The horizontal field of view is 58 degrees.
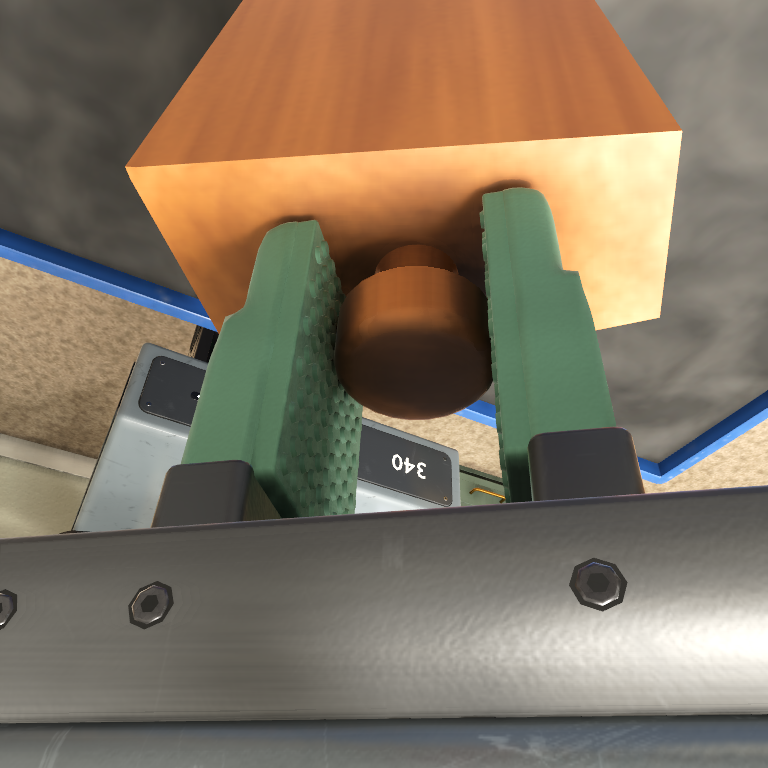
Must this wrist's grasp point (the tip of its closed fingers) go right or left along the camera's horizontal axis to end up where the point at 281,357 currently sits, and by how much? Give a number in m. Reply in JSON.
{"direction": "left", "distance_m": 0.021}

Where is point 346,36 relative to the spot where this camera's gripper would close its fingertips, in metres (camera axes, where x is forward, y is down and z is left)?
(0.015, -0.055, 0.014)

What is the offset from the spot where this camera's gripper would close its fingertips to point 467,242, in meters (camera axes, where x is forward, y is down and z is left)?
(-0.006, -0.007, -0.009)

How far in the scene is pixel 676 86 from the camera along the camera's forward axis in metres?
0.27

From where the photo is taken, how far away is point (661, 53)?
25.9 cm

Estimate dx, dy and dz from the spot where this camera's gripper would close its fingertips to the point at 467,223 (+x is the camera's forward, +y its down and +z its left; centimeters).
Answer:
(-0.9, -1.0, -0.8)

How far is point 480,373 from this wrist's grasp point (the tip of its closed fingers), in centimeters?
2.5

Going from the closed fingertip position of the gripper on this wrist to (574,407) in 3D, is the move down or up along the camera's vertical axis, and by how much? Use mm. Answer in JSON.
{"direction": "down", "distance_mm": 21}

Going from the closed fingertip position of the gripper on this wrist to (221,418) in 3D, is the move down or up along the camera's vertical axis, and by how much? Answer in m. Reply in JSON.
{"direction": "down", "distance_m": 0.023}

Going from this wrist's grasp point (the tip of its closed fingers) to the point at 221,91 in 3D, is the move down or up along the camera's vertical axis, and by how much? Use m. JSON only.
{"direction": "up", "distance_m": 0.038}

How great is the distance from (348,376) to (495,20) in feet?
0.28

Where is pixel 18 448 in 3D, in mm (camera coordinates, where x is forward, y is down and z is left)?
(2162, 203, 1152)

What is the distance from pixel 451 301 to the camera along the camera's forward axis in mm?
108

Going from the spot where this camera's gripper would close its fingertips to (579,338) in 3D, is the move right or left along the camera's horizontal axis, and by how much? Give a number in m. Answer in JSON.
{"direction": "right", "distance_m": 0.019}

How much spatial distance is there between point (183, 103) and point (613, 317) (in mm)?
93

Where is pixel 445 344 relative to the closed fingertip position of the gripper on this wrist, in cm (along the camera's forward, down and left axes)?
(-2.1, 1.2, -0.4)

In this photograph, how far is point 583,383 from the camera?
83mm

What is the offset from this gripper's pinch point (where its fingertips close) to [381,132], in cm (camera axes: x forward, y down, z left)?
(-1.5, -2.4, 0.7)

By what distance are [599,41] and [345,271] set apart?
0.07 meters

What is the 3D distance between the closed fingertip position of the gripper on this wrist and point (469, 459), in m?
2.08
